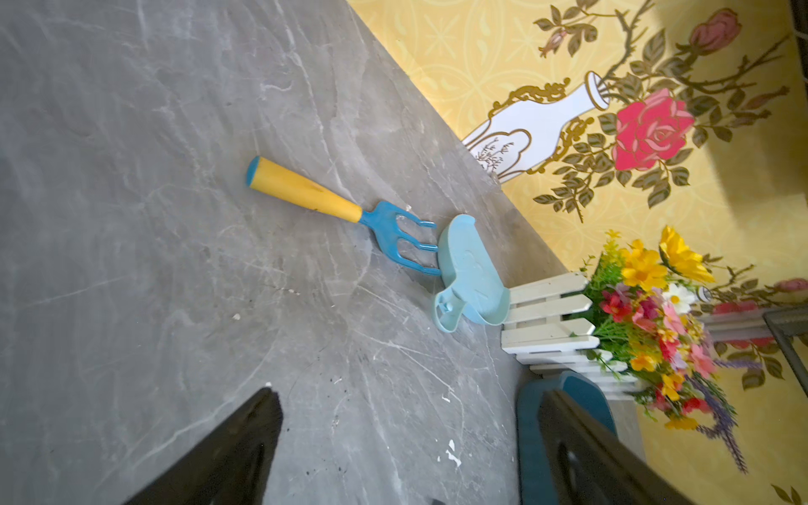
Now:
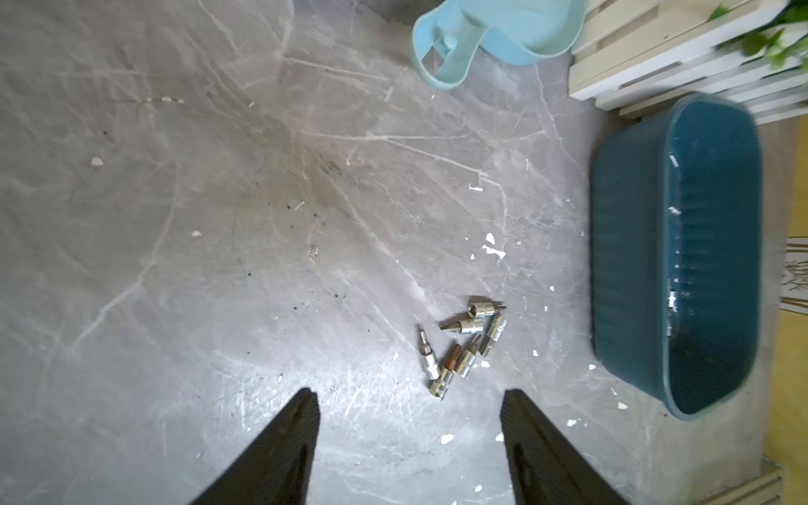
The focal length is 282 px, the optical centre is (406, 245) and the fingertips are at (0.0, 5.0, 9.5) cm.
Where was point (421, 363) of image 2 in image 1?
out of view
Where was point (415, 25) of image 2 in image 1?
[437, 295]
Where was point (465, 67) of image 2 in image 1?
[455, 322]
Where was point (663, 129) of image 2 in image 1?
[556, 389]
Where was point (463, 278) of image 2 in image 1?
[430, 478]
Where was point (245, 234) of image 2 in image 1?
[298, 394]
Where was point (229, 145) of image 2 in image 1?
[312, 327]
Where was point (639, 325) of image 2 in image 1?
out of view
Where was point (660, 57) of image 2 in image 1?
[550, 345]
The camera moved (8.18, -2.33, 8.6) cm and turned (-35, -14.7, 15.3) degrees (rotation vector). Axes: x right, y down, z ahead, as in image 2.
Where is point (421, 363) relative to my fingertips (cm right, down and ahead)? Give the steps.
Match in image 1: out of view, so can't triangulate
Estimated depth ≈ 20.7 cm
Right of the camera ≈ 1.1 cm
Down from the camera ≈ 8.1 cm
From the fingertips = (right, down, depth) − fingertips = (1.1, 8.1, 20.7) − (0.0, 5.0, 9.5) = (1.1, 3.1, 11.2) cm
Is that point where the fingertips would close? no
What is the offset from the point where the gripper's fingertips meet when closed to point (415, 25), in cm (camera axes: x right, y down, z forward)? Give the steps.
Match in image 1: (437, 295)
Lens distortion: small
Without the rotation = (437, 295) rotated by (35, 14.7, -15.3) degrees = (511, 88)
Parallax in x = 511 − 415 = 96 px
Pixels from centre = 511 − 406 = 105 px
Depth = (focal length × move right − pixels from centre × move ahead) ÷ parallax = (282 × 8.18 − 105 × 8.6) ÷ 96 = (2306.76 − 903) ÷ 96 = 1403.76 ÷ 96 = 14.6 cm
Right of the camera ≈ 0.5 cm
Down from the camera ≈ -10.6 cm
From the fingertips = (right, down, depth) − fingertips = (0.5, -10.6, 14.6) − (0.0, 5.0, 9.5) = (0.5, -15.6, 5.1) cm
Is that point where the fingertips would close? no
